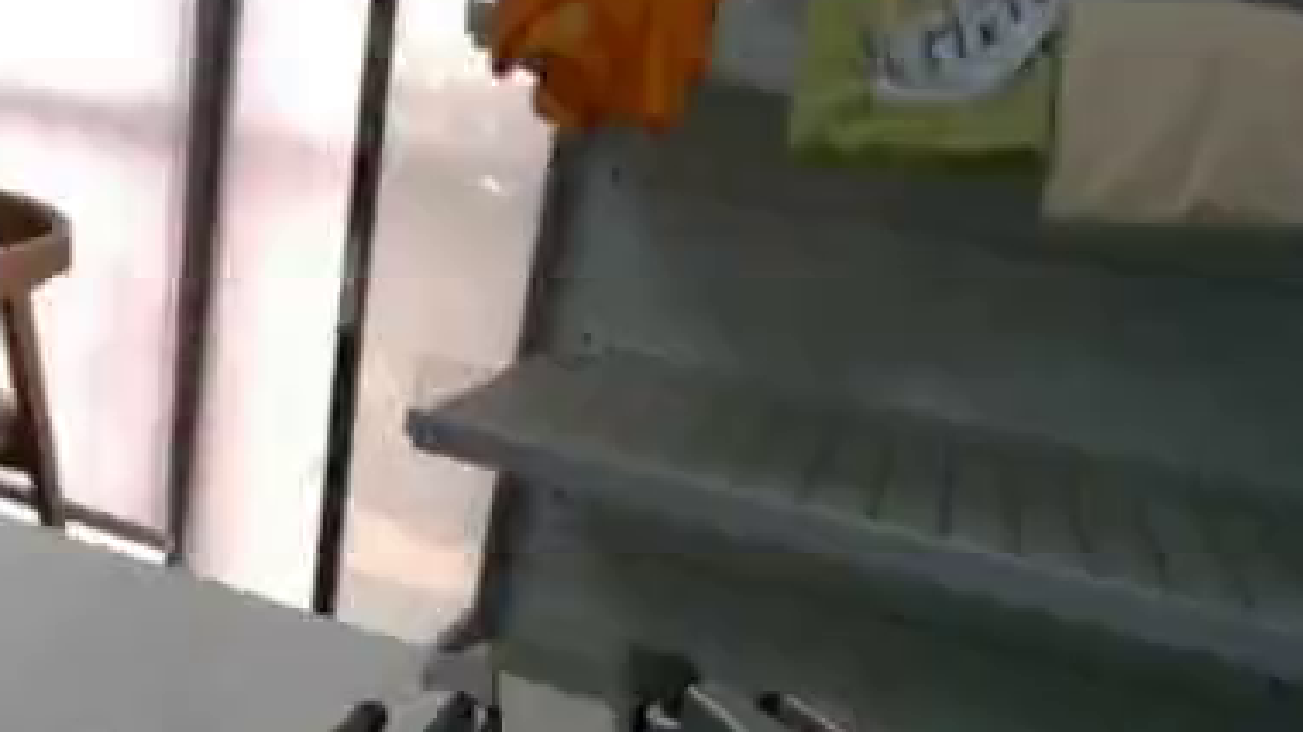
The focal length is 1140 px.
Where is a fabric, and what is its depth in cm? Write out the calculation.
Position in the image: (1211, 84)
Edges: (1205, 225), (1212, 2)
Apparent span = √((1212 − 1205)² + (225 − 2)²) = 223 px
Physical span ≈ 15.4 cm
Distance = focal length × physical span ÷ apparent span = 1140 × 15.4 ÷ 223 = 78.7 cm
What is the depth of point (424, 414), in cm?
104.5
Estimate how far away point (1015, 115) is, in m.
0.82
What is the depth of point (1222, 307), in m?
1.14
